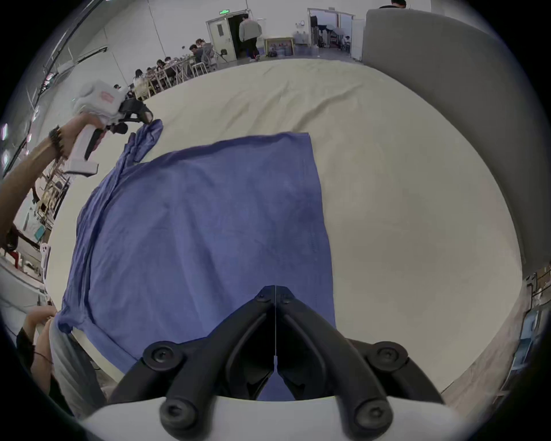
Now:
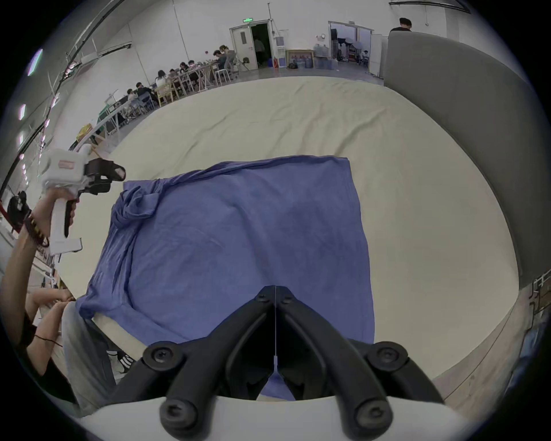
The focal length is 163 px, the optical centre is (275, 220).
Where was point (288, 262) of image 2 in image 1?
[219, 273]
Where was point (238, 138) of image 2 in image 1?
[189, 127]
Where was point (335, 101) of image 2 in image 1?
[304, 78]
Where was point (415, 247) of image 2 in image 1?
[403, 243]
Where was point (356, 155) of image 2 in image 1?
[321, 131]
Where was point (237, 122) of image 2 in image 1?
[193, 111]
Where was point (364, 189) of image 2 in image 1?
[330, 168]
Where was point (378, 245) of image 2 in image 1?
[348, 243]
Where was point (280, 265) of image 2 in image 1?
[210, 277]
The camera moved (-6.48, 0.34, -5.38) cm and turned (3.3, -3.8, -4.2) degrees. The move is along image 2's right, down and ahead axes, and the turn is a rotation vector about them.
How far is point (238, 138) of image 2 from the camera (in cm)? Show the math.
Same point in image 1: (189, 127)
Lens distortion: too large to triangulate
Depth by eye: about 37.6 cm
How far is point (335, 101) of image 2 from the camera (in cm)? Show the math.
Same point in image 1: (304, 78)
Lens distortion: too large to triangulate
Depth by eye: about 48.1 cm
